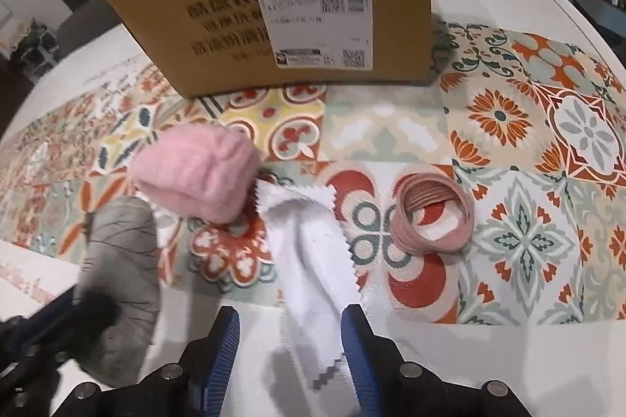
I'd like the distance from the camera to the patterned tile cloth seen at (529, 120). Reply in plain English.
In camera coordinates, the patterned tile cloth seen at (529, 120) has a depth of 0.160m.
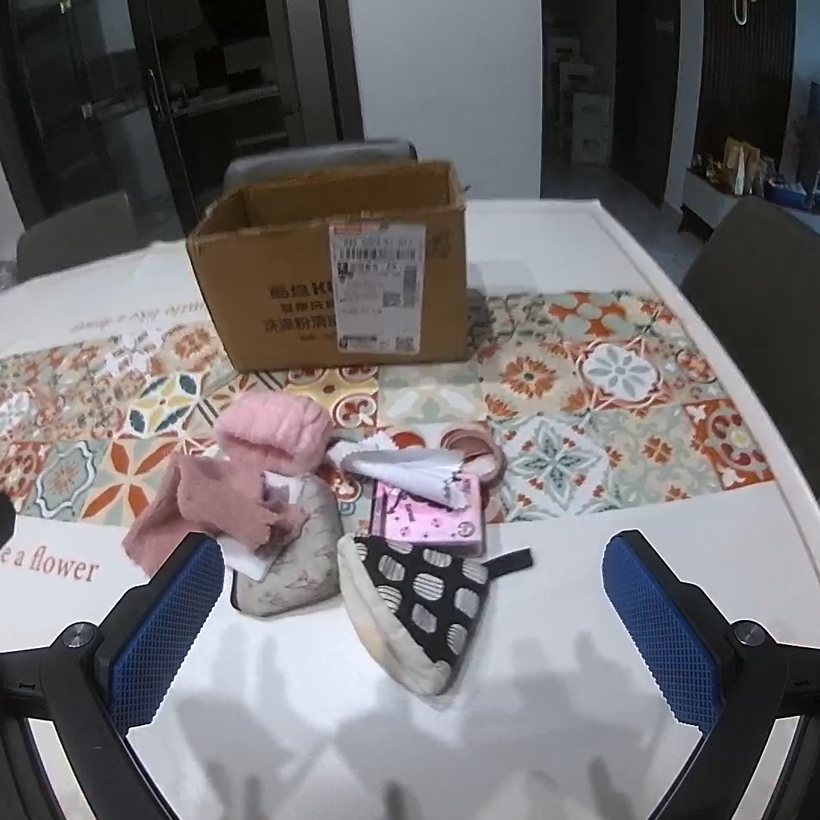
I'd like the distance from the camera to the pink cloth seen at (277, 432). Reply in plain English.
In camera coordinates, the pink cloth seen at (277, 432) has a depth of 0.317m.
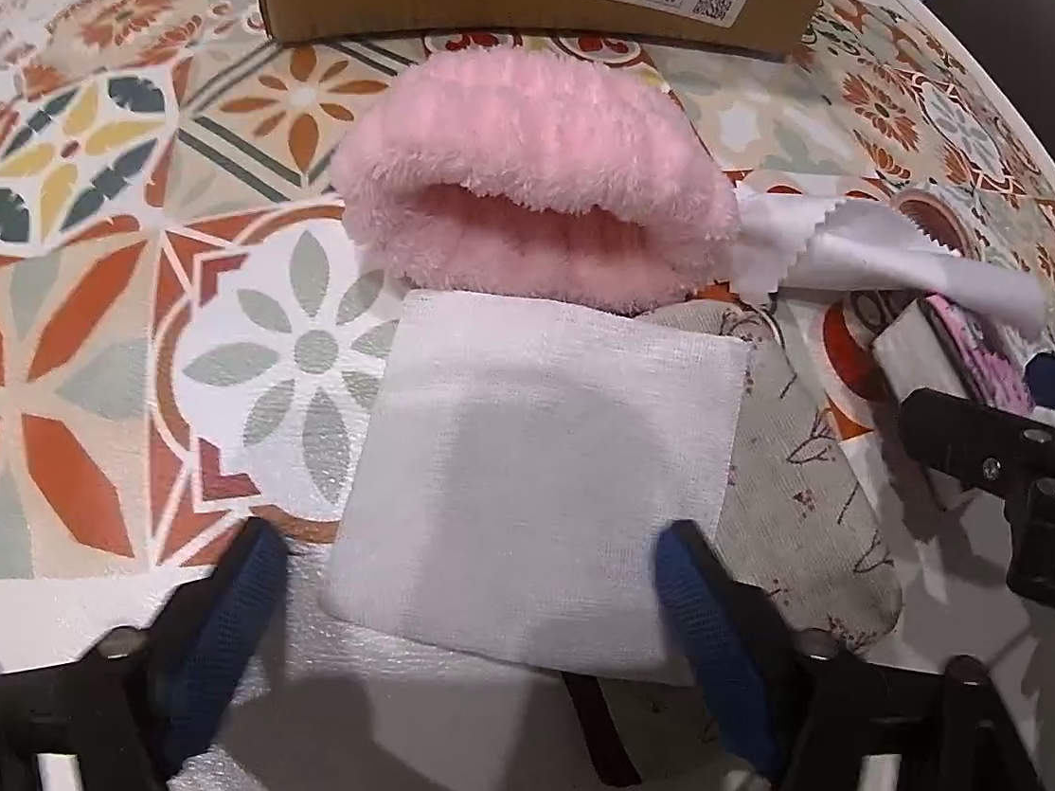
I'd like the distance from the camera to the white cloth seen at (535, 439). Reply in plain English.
In camera coordinates, the white cloth seen at (535, 439) has a depth of 0.119m.
